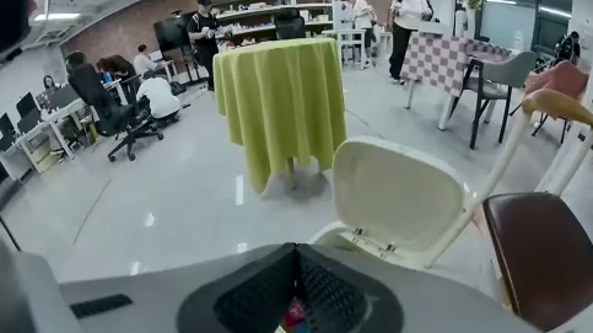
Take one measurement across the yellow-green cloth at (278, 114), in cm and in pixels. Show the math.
Actual size ≈ 55.7 cm
Edge pixels: (229, 124), (343, 101)
Size in pixels = sqrt((343 - 229)^2 + (124 - 101)^2) = 116 px
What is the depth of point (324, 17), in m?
3.838
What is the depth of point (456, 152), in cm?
112.2
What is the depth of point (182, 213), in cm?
94.3
